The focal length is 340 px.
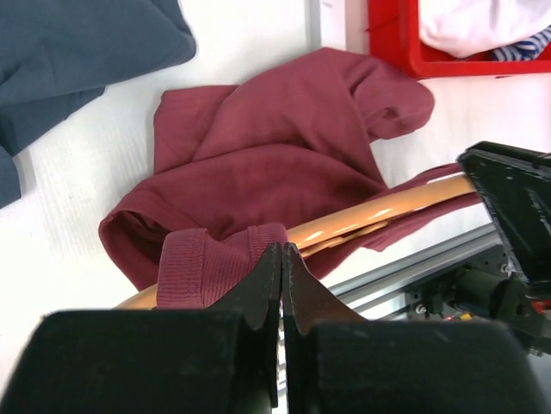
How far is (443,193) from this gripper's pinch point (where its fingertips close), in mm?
106

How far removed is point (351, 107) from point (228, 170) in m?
0.130

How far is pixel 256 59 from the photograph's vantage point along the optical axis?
0.322 meters

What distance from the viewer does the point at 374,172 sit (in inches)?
14.35

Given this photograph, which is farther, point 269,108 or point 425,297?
point 425,297

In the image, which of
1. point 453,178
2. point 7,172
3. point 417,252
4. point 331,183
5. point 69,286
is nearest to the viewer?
point 453,178

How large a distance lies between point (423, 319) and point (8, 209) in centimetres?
32.2

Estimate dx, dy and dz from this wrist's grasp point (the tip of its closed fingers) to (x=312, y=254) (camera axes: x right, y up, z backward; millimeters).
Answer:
(17, -7, -39)

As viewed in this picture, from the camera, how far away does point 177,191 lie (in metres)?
0.286

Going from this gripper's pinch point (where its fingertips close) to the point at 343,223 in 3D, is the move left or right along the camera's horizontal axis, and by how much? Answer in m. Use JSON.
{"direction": "right", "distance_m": 0.033}

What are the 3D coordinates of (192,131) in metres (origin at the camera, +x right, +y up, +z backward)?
(-0.076, 0.066, -0.294)

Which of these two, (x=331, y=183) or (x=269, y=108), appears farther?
(x=331, y=183)

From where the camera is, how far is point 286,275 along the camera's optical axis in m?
0.104

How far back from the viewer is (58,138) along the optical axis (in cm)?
26.8

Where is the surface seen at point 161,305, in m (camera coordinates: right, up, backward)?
(-0.053, -0.044, -0.149)

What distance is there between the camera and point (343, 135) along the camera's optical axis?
1.089ft

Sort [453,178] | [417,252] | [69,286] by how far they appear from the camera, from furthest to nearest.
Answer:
[417,252] → [69,286] → [453,178]

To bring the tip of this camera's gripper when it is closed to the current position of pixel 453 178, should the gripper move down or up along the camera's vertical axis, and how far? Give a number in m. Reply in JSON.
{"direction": "up", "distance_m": 0.036}

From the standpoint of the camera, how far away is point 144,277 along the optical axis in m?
0.261

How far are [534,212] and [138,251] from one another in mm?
271

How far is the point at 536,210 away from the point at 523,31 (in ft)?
1.000

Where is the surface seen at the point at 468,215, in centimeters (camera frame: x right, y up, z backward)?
(27.1, -1.1, -48.0)

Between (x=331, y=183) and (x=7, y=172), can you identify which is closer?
(x=7, y=172)

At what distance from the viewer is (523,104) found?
49.1 cm

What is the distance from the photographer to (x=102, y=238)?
25.8cm

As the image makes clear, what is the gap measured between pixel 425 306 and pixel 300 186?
0.268m

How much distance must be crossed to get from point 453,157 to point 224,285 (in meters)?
0.406
